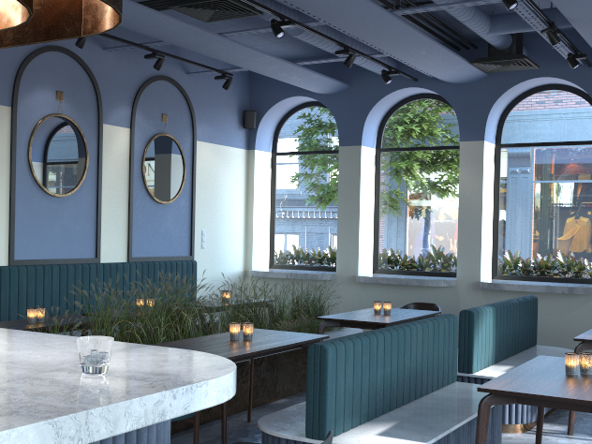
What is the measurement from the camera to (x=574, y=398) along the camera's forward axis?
13.5ft

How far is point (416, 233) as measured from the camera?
36.2ft

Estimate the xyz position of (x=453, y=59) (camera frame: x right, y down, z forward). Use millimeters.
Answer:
(1690, -1747, 9127)

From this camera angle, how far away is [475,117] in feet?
33.5

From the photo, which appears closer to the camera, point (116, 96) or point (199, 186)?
point (116, 96)

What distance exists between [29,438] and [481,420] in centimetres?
302

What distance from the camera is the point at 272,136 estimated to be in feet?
39.5

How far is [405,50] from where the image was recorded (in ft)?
27.7

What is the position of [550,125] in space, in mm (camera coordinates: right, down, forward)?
(3054, -1154, 10283)

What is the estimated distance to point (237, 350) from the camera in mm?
5356

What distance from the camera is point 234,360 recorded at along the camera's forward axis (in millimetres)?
5418

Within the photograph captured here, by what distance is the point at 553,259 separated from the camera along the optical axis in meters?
10.2

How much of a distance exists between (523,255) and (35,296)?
5.85 metres

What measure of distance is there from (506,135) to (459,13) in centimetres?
303

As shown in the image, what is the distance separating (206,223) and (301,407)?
5918 mm

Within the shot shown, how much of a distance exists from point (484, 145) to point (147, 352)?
26.1 feet

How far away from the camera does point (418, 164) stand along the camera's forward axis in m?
11.1

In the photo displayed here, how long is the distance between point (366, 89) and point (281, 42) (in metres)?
1.29

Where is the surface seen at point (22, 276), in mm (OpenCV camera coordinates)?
(-2657, 531, 7892)

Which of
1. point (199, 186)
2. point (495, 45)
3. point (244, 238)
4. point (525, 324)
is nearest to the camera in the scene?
point (525, 324)

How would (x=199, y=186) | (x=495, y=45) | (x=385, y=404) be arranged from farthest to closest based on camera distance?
(x=199, y=186)
(x=495, y=45)
(x=385, y=404)

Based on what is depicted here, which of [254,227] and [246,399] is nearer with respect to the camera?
[246,399]

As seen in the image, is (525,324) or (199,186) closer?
(525,324)
